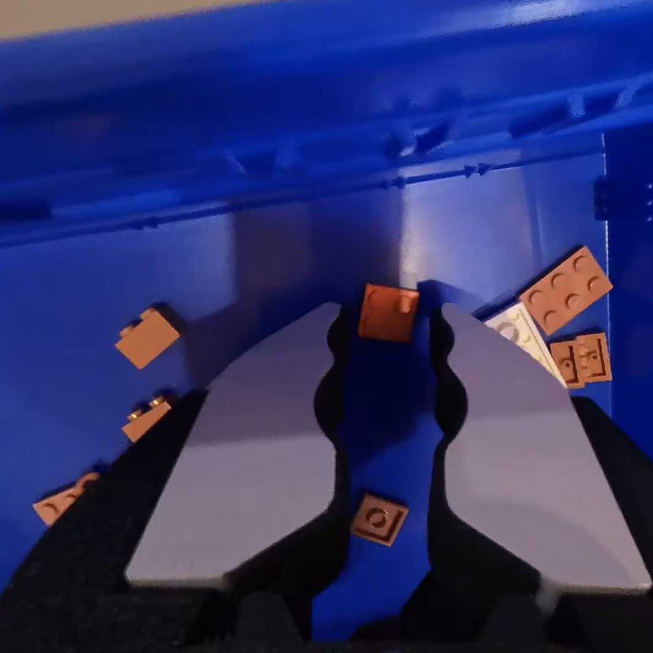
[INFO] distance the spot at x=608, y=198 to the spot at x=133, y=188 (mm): 123
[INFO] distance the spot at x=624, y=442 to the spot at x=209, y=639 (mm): 71
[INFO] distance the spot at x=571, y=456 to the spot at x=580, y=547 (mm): 18
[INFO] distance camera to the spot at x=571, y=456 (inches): 3
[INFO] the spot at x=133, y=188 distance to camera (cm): 8
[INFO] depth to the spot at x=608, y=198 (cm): 13
